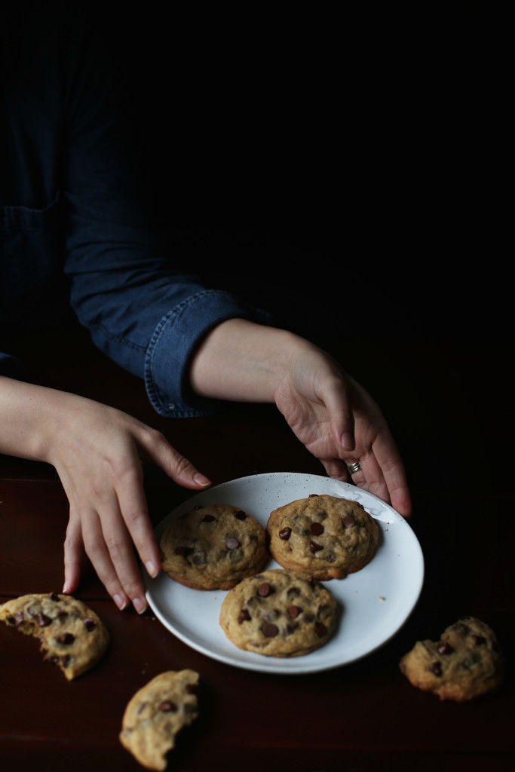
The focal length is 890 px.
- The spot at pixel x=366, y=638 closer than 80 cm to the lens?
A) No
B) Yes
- B
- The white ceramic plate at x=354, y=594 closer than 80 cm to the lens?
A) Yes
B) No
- A
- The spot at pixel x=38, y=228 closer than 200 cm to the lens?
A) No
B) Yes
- B
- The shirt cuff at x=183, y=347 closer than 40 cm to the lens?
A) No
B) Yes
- A
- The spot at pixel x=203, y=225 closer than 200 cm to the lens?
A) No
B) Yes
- B
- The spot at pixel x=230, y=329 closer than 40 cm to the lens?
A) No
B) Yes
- A
